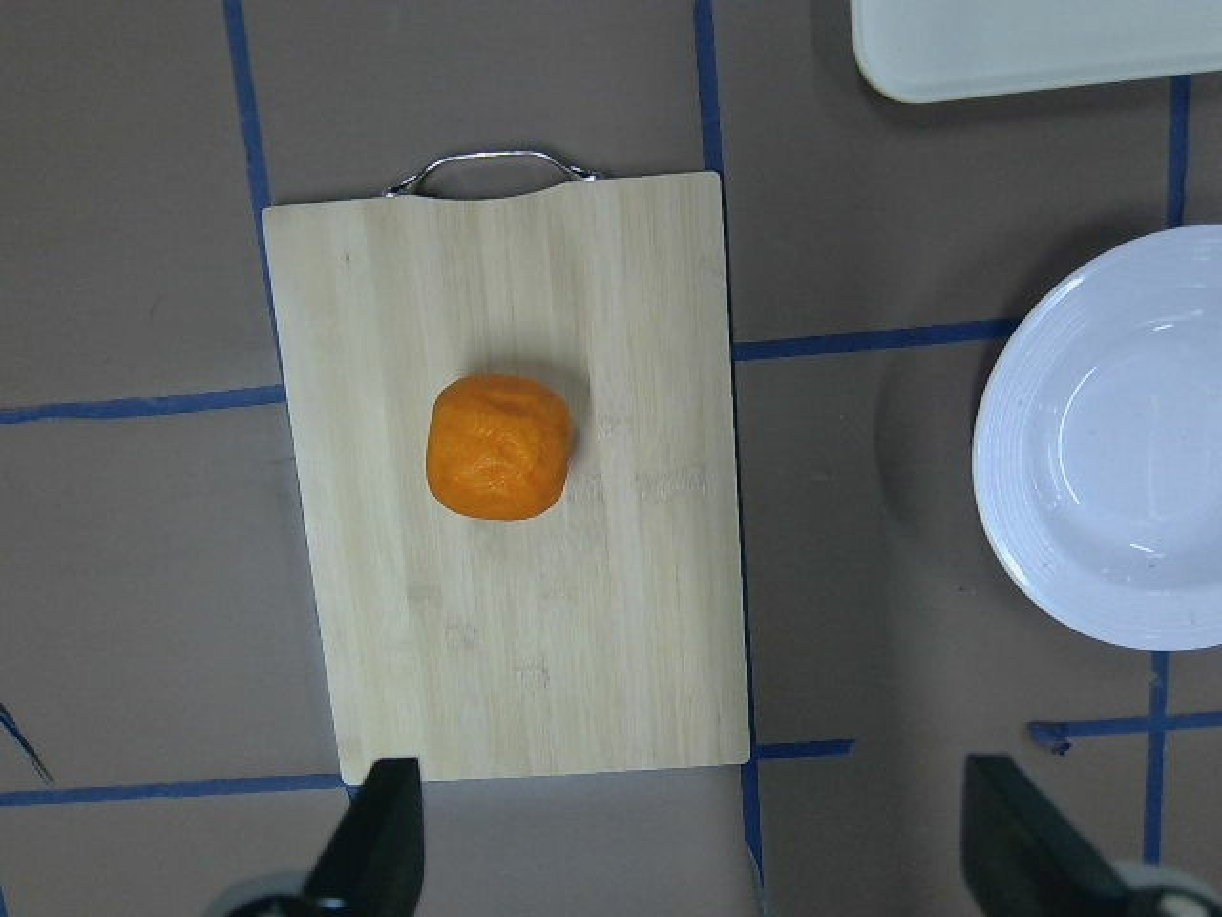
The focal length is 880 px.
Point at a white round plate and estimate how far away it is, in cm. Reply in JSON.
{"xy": [1096, 449], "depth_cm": 47.7}
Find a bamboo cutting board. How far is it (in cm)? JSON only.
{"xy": [566, 640], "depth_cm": 50.1}
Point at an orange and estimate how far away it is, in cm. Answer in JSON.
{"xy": [503, 428], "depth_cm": 42.0}
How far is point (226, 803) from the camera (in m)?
0.537
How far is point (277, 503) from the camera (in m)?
0.500
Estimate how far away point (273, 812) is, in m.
0.538
